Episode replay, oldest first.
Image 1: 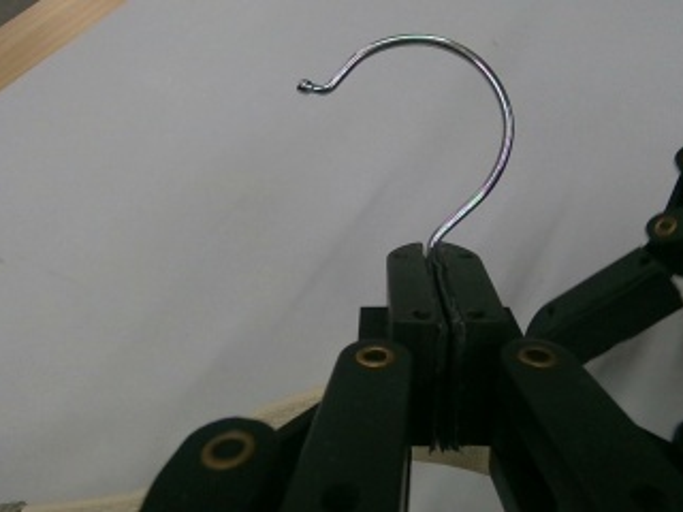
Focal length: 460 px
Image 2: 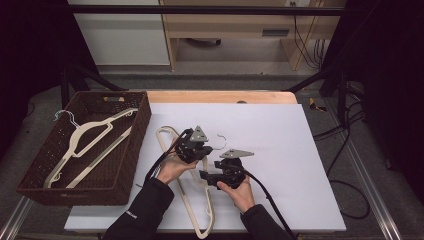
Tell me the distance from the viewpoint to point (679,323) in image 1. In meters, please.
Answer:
0.160
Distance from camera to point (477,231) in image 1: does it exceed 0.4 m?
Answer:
no
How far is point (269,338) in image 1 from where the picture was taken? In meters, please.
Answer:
0.182
